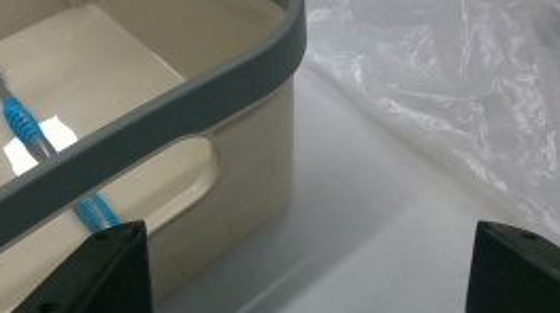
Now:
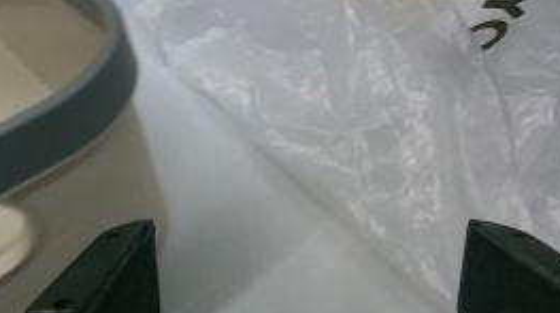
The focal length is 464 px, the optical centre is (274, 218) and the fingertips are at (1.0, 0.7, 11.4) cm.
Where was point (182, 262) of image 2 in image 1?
[307, 215]
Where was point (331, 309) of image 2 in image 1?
[456, 255]
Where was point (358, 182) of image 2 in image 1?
[476, 143]
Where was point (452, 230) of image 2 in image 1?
out of view
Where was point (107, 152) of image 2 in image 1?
[275, 104]
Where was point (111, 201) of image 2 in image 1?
[272, 147]
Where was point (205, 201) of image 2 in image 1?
[324, 161]
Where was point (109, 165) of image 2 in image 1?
[274, 116]
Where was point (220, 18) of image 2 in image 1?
out of view
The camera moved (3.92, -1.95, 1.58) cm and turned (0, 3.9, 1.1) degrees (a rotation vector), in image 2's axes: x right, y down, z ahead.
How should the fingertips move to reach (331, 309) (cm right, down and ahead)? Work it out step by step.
In image 1: (456, 255)
Lens distortion: small
Corrected for the turn = (456, 255) rotated by (0, -3.9, -1.1) degrees = (421, 251)
Shift in x = 421 - 331 = 90 px
Pixels from centre = 421 - 274 = 147 px
Depth = (focal length * move right - pixels from centre * move ahead) / shift = (464 * 3.92 - 147 * 1.58) / 90 = (1818.88 - 232.26) / 90 = 1586.62 / 90 = 17.6 cm
Right of the camera = (x - centre x) * depth / focal length = (331 - 274) * 17.6 / 464 = 2.2 cm
Down from the camera = (y - centre y) * depth / focal length = (309 - 218) * 17.6 / 464 = 3.5 cm
From the fingertips = (right, down, depth) - fingertips = (2.2, 3.5, 17.6) - (1.0, 0.7, 11.4) = (1.2, 2.8, 6.2) cm
Between the fingers? no
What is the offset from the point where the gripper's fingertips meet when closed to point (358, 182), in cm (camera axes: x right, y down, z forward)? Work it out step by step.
In image 1: (476, 143)
Lens distortion: small
Corrected for the turn = (476, 143) rotated by (0, -3.9, -1.1) degrees = (438, 142)
Shift in x = 438 - 358 = 80 px
Pixels from centre = 438 - 274 = 164 px
Depth = (focal length * move right - pixels from centre * move ahead) / shift = (464 * 3.92 - 164 * 1.58) / 80 = (1818.88 - 259.12) / 80 = 1559.76 / 80 = 19.5 cm
Right of the camera = (x - centre x) * depth / focal length = (358 - 274) * 19.5 / 464 = 3.5 cm
Down from the camera = (y - centre y) * depth / focal length = (182 - 218) * 19.5 / 464 = -1.5 cm
From the fingertips = (right, down, depth) - fingertips = (3.5, -1.5, 19.5) - (1.0, 0.7, 11.4) = (2.5, -2.2, 8.1) cm
Between the fingers? no
